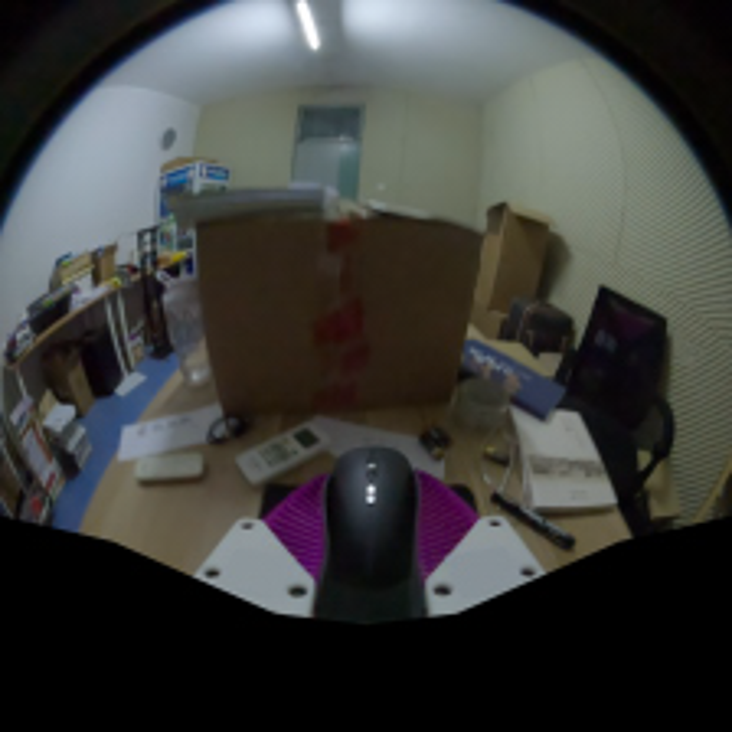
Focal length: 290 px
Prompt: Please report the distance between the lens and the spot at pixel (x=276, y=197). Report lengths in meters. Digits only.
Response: 0.34

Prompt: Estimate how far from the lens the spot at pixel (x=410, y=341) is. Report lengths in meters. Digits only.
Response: 0.44

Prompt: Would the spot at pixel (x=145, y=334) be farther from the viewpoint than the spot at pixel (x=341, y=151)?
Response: Nope.

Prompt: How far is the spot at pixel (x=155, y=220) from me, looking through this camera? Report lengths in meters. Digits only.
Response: 2.35

